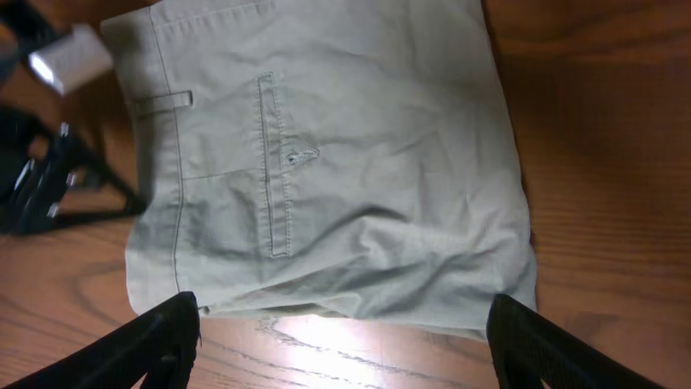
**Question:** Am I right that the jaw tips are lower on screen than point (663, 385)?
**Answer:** No.

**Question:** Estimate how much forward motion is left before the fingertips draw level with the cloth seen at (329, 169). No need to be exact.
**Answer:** 7 inches more.

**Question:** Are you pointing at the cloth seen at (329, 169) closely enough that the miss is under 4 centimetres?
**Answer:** yes

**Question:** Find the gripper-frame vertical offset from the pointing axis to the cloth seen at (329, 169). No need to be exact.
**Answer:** The gripper should go 1 inch down.

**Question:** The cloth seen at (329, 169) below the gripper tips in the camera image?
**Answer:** No.

